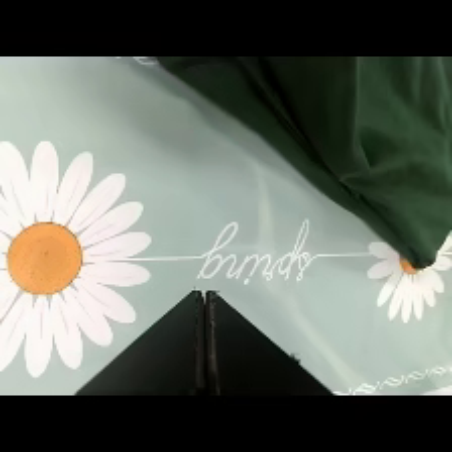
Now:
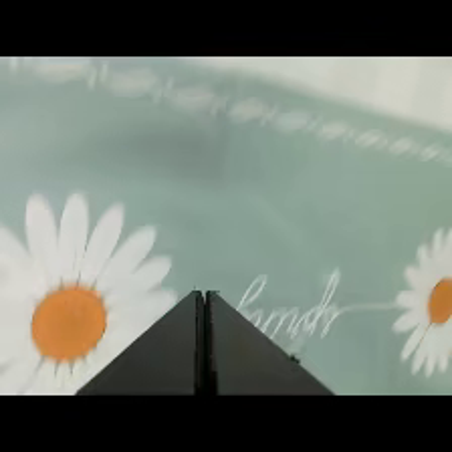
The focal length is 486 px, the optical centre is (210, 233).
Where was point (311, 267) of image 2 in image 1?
[282, 213]
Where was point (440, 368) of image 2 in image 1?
[416, 314]
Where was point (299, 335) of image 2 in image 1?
[275, 279]
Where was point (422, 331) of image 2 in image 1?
[396, 280]
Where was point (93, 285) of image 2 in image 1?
[67, 223]
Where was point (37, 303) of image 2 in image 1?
[13, 239]
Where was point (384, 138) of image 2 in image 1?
hidden
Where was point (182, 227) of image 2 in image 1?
[152, 169]
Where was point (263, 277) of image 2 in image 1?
[235, 224]
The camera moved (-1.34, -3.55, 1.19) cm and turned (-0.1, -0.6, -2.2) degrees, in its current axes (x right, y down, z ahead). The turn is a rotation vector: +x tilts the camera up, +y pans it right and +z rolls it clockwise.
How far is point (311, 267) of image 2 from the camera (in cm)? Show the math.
Match in image 1: (282, 213)
Lens distortion: small
Corrected for the turn = (282, 213) rotated by (0.1, 0.6, 2.2) degrees = (288, 215)
Shift in y = 215 − 267 = -52 px
Pixels from centre = 215 − 233 = -18 px
Depth = (focal length × move down − pixels from centre × move ahead) ÷ shift = (486 × (-3.55) − (-18) × 1.19) ÷ (-52) = (-1725.3 − (-21.42)) ÷ (-52) = -1703.88 ÷ (-52) = 32.8 cm
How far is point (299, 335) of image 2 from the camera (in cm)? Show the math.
Match in image 1: (275, 279)
Lens distortion: small
Corrected for the turn = (275, 279) rotated by (0.1, 0.6, 2.2) degrees = (278, 281)
Shift in y = 281 − 335 = -54 px
Pixels from centre = 281 − 233 = 48 px
Depth = (focal length × move down − pixels from centre × move ahead) ÷ shift = (486 × (-3.55) − 48 × 1.19) ÷ (-54) = (-1725.3 − 57.12) ÷ (-54) = -1782.42 ÷ (-54) = 33.0 cm
